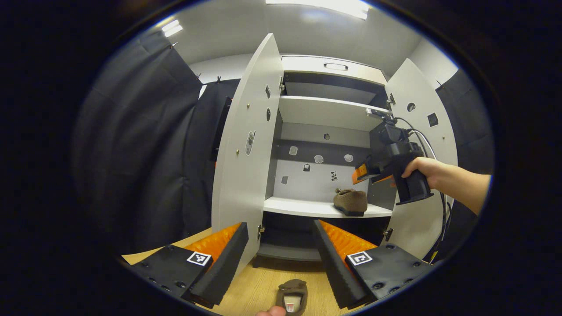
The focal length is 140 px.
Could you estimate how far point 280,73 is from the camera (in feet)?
1.60

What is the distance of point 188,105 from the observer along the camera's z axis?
0.87 m

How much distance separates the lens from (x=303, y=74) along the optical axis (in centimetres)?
55.4

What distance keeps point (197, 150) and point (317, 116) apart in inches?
35.05

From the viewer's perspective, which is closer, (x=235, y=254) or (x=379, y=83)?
(x=235, y=254)

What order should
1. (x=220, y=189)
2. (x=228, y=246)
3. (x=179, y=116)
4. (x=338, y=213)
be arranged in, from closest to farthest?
(x=228, y=246)
(x=220, y=189)
(x=338, y=213)
(x=179, y=116)

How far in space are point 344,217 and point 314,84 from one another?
2.271ft

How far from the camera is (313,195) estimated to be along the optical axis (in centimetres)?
73.7

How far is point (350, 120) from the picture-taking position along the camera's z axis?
0.62 metres

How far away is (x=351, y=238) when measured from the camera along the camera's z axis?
95 millimetres

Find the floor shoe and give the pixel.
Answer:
(292, 298)

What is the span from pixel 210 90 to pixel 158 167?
2.892 feet

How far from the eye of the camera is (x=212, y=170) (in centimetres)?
100.2

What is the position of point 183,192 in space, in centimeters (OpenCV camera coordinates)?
(-73.9, 28.7, 87.8)

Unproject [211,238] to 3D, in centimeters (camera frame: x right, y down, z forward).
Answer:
(-6.1, 8.2, 9.8)

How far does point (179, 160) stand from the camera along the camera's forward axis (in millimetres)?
856

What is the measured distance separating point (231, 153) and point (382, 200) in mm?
607

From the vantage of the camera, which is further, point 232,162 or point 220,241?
point 232,162
